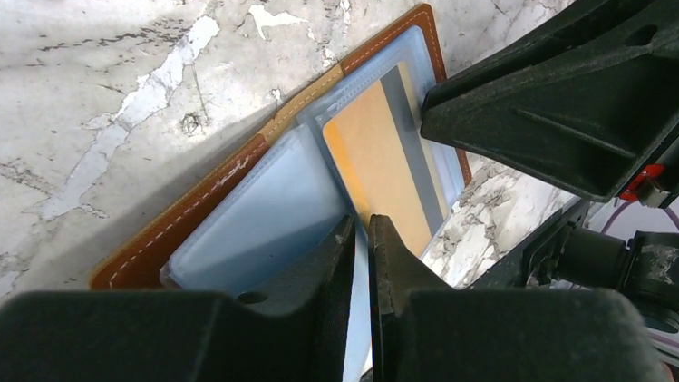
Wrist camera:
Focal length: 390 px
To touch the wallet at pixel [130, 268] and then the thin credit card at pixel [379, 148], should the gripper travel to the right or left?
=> Right
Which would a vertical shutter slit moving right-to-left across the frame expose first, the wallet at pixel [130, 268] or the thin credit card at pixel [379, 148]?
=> The thin credit card
